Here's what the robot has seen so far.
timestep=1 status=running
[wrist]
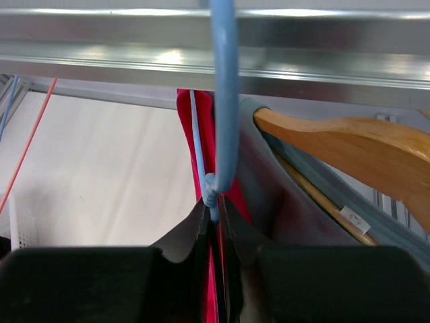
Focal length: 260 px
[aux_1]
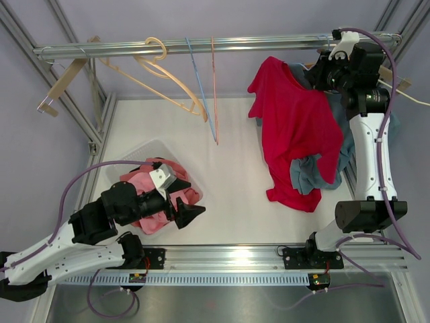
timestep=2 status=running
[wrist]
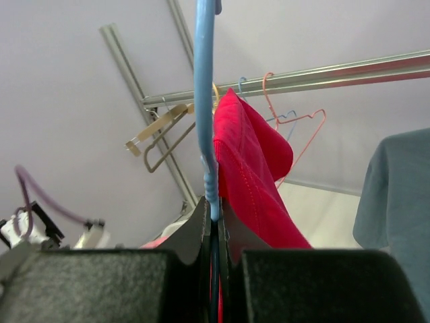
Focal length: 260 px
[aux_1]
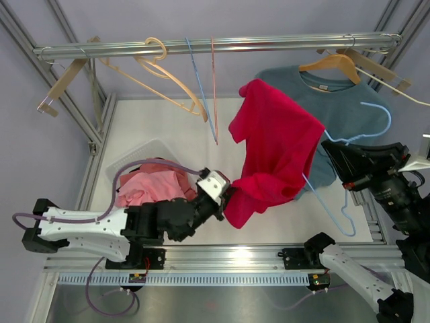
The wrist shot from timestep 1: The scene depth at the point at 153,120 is 688 mm.
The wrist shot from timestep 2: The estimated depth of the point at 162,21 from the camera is 921 mm.
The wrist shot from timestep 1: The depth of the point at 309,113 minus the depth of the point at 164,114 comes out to -115 mm.
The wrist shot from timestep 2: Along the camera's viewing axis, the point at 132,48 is 863 mm out.
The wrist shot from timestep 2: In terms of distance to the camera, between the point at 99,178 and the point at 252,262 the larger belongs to the point at 99,178.
